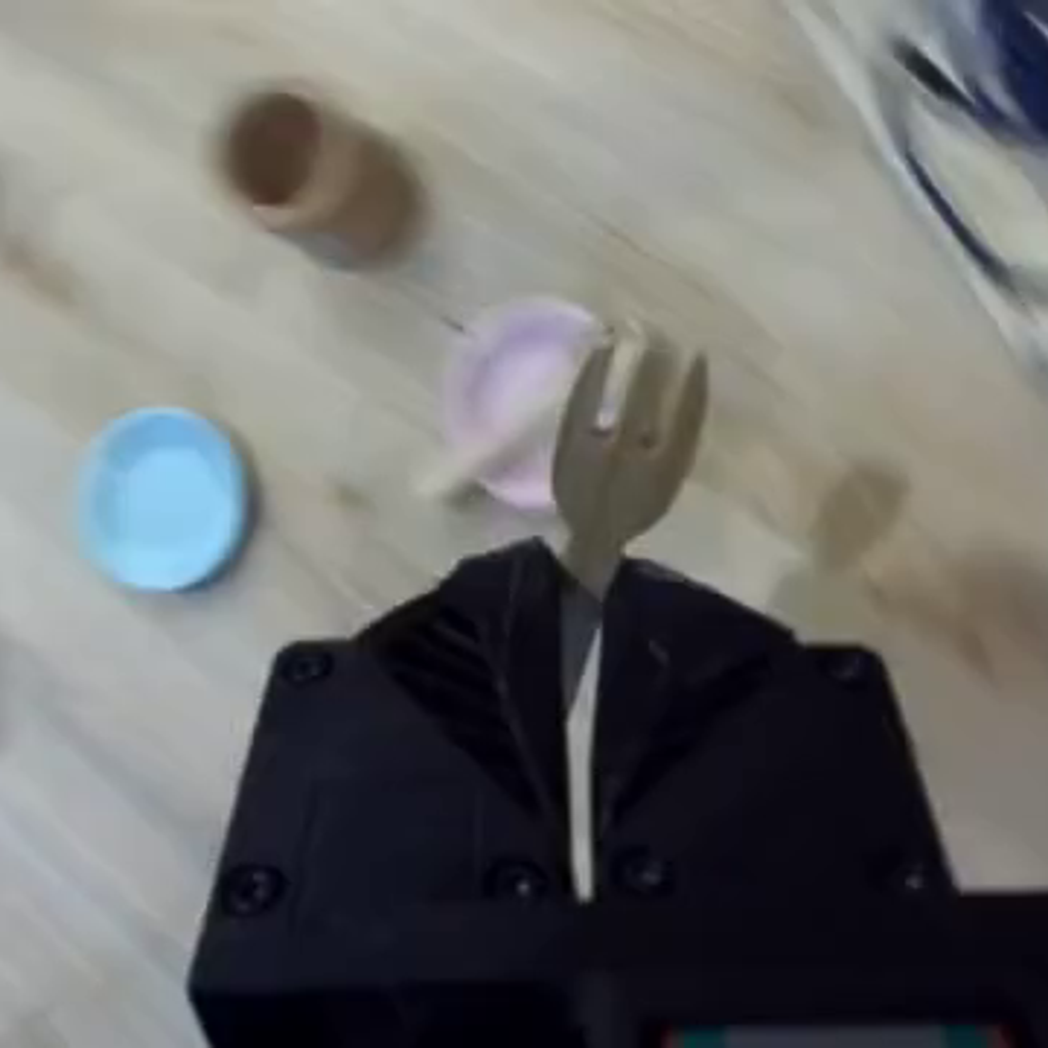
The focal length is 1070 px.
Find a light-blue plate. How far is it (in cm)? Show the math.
Pixel: (164, 496)
Endpoints: (164, 409), (164, 589)
Span in the image = 589 - 409 = 180 px
Actual span ≈ 7.7 cm
Distance = focal length × actual span / span in the image = 1070 × 7.7 / 180 = 45.8 cm
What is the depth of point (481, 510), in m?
0.430
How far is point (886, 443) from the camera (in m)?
0.394
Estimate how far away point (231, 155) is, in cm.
40.0
